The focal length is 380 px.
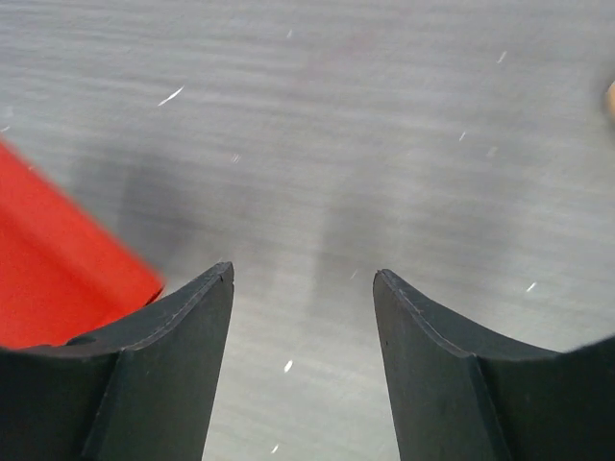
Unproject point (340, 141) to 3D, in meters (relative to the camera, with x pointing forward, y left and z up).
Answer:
(0.272, -0.023, 0.064)

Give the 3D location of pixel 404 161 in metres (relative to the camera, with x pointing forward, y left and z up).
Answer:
(0.259, -0.065, 0.047)

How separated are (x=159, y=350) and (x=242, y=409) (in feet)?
0.761

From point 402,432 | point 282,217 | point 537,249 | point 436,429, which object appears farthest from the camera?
point 282,217

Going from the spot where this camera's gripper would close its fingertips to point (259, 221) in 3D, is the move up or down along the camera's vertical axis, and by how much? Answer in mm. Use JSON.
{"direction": "up", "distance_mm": 25}

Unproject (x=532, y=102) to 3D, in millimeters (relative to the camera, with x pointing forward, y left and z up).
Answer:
(239, -143, 82)

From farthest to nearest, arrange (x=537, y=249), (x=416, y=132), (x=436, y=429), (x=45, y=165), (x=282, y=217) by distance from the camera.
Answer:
(x=45, y=165) > (x=282, y=217) > (x=416, y=132) > (x=537, y=249) > (x=436, y=429)

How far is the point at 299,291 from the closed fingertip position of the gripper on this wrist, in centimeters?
12.8

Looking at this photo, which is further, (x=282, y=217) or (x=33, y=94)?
(x=33, y=94)

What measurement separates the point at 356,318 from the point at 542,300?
0.386 ft

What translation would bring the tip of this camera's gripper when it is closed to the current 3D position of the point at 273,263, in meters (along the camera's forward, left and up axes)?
(0.132, 0.024, -0.007)

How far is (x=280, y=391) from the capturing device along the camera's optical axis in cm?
27.5

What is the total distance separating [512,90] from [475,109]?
0.025 m

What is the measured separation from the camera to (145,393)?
72 mm

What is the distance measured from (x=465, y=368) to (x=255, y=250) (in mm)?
232

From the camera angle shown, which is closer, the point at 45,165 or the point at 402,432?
the point at 402,432

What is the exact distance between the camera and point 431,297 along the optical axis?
25.0 cm

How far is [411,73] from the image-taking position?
0.260 m

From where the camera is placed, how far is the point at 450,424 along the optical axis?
0.235 ft

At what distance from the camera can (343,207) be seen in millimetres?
269

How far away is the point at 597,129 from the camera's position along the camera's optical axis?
228 millimetres

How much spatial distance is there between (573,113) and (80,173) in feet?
1.266

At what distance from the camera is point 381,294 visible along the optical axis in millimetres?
136

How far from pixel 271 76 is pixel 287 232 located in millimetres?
122

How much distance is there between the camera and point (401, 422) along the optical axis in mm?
107

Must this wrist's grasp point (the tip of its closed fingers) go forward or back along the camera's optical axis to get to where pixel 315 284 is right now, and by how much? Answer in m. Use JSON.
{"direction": "forward", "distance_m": 0.122}

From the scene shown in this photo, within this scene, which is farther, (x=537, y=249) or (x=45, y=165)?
(x=45, y=165)
